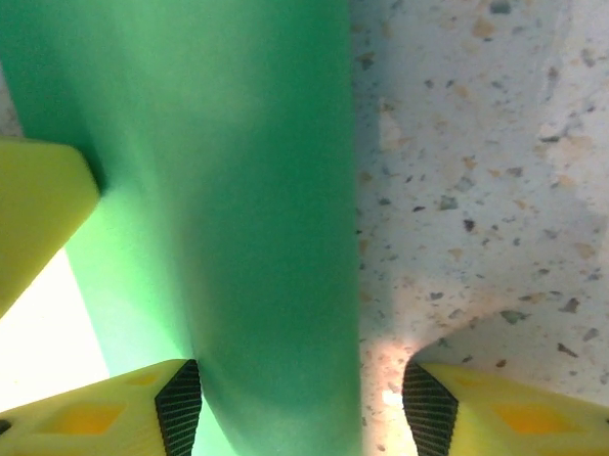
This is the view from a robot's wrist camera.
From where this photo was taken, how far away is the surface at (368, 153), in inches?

2.9

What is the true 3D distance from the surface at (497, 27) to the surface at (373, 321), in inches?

2.4

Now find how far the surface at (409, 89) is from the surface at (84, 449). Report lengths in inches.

2.9

